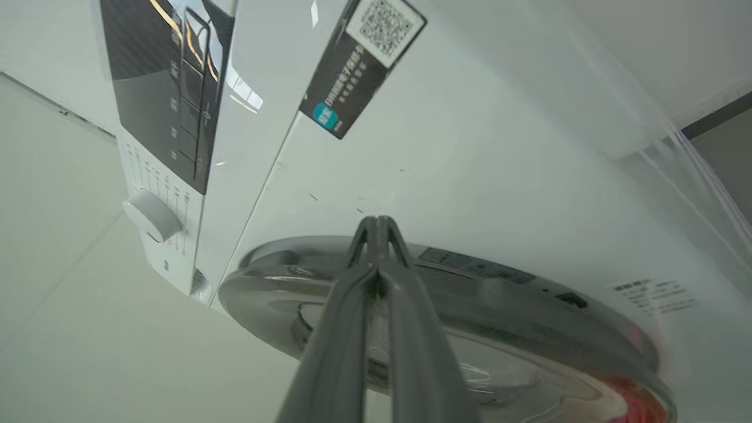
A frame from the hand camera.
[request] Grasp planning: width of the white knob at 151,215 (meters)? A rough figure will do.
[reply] 0.05m.
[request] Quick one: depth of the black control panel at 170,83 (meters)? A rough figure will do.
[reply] 0.19m.
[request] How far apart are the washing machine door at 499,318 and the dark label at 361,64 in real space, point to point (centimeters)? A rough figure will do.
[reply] 16cm.
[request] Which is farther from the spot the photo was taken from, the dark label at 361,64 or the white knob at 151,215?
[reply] The white knob.
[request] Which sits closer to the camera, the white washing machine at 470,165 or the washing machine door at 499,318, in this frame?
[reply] The white washing machine.
